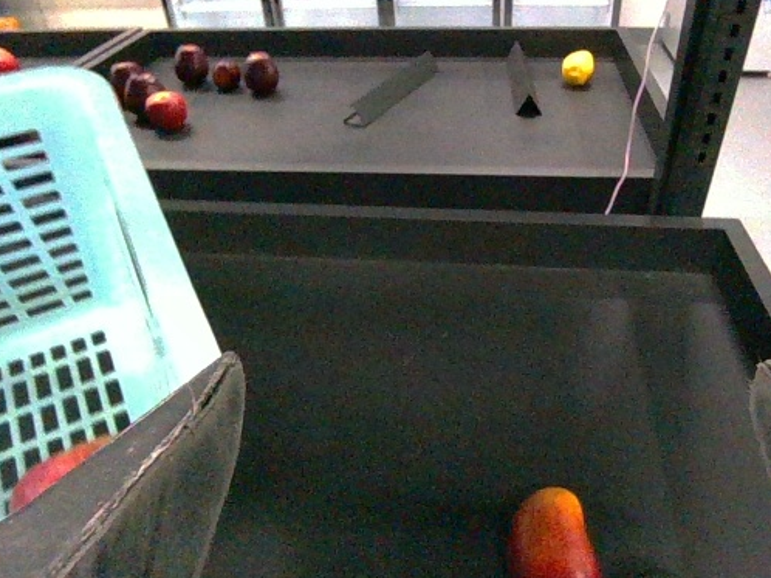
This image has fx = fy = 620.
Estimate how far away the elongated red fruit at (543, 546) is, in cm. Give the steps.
Real size: about 6.4 cm
Opposite edges: (508, 546), (593, 546)
Apparent size = 593 - 508 = 85 px
Distance from the camera = focal length * real size / apparent size = 620 * 6.4 / 85 = 46.7 cm
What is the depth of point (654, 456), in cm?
55.7
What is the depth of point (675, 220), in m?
0.77
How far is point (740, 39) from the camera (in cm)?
65.7
